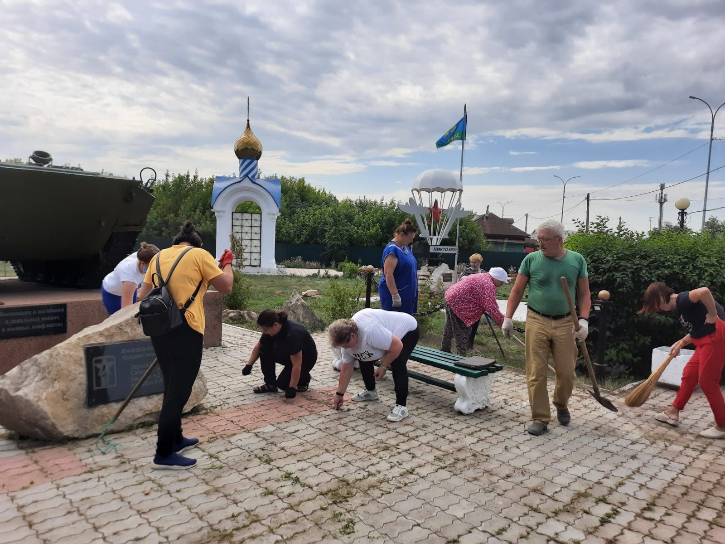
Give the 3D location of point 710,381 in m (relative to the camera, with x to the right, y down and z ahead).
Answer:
(2.90, 0.92, 4.36)

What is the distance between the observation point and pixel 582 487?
339 cm

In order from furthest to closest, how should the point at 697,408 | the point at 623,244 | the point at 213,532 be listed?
the point at 623,244, the point at 697,408, the point at 213,532

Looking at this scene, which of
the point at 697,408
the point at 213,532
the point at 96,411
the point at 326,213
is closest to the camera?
the point at 213,532

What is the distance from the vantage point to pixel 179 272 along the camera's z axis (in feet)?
11.1

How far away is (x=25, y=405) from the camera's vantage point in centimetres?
372

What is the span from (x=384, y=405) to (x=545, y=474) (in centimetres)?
177

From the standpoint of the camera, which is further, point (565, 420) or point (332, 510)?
point (565, 420)

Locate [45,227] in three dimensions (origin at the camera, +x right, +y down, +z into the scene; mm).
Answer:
(-3988, -562, 6578)

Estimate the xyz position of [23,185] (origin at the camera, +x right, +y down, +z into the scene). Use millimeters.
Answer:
(-3845, -984, 5926)

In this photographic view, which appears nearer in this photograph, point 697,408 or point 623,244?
point 697,408

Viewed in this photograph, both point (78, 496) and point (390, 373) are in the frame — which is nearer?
point (78, 496)

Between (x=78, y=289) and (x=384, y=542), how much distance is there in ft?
21.3

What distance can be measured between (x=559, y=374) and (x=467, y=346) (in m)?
2.05

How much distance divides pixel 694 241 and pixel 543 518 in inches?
201

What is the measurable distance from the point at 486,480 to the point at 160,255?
2622mm

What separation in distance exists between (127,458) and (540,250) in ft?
11.7

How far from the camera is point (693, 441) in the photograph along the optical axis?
428cm

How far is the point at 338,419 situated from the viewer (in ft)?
14.9

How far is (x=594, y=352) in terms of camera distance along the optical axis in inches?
261

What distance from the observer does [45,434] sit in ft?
12.6

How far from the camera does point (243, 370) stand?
17.6 ft

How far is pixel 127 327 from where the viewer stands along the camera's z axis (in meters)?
4.37
